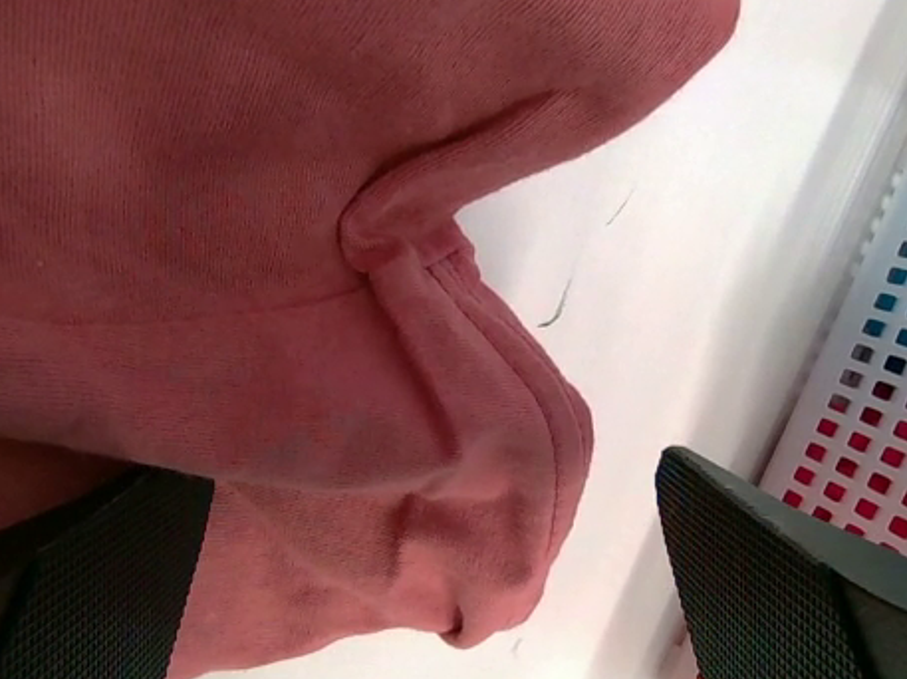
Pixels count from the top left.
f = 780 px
> How far forward along the tool axis does the cloth at column 145, row 147 sit relative to the gripper's fingertips?
0.9 centimetres
> left shift needed to align gripper with the cloth at column 145, row 147?
(A) Yes
(B) No
A
